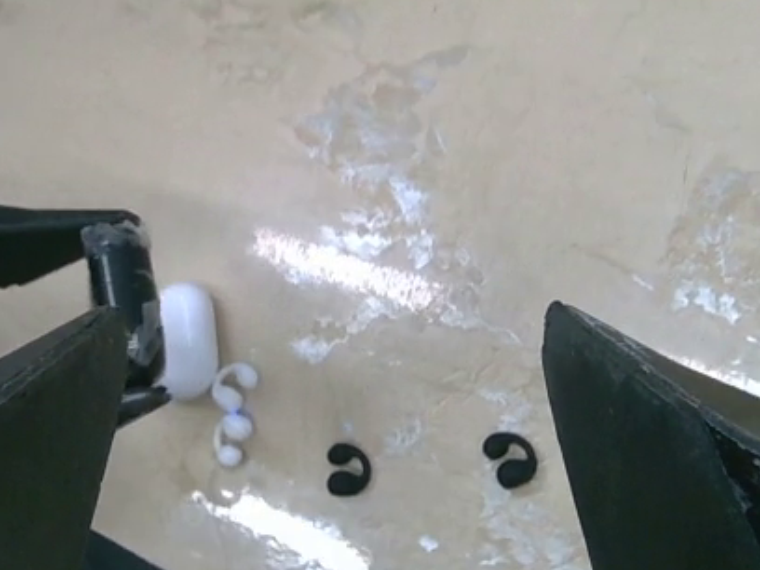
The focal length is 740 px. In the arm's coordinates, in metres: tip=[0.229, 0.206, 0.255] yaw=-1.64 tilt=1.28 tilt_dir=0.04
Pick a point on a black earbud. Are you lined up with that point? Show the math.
Black earbud: at (516, 472)
Going straight down, the gripper lands at: (507, 441)
Offset right in the image: about 0.004 m
Offset up in the image: about -0.015 m
Image right, in the arm's axes = (cos(yaw), sin(yaw)) = (cos(-1.64), sin(-1.64)) = (-0.069, -0.998)
Image up, in the arm's axes = (-sin(yaw), cos(yaw)) = (0.998, -0.069)
Move = offset right * image right + offset up * image up = 0.004 * (-0.069, -0.998) + (-0.015) * (0.998, -0.069) = (-0.015, -0.003) m
Goal = tip + move = (0.229, 0.206) + (-0.015, -0.003) = (0.214, 0.203) m
Distance to move = sqrt((-0.015)^2 + (-0.003)^2) = 0.015 m
Lined up (within 0.02 m)? 0.015 < 0.02, so yes
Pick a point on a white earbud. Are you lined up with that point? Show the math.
White earbud: at (226, 397)
Going straight down, the gripper lands at: (507, 441)
Offset right in the image: about -0.148 m
Offset up in the image: about 0.029 m
Image right, in the arm's axes = (cos(yaw), sin(yaw)) = (cos(-1.64), sin(-1.64)) = (-0.069, -0.998)
Image up, in the arm's axes = (-sin(yaw), cos(yaw)) = (0.998, -0.069)
Move = offset right * image right + offset up * image up = -0.148 * (-0.069, -0.998) + 0.029 * (0.998, -0.069) = (0.039, 0.146) m
Goal = tip + move = (0.229, 0.206) + (0.039, 0.146) = (0.268, 0.352) m
Distance to move = sqrt(0.039^2 + 0.146^2) = 0.151 m
Lined up (within 0.02 m)? 0.151 >= 0.02, so no
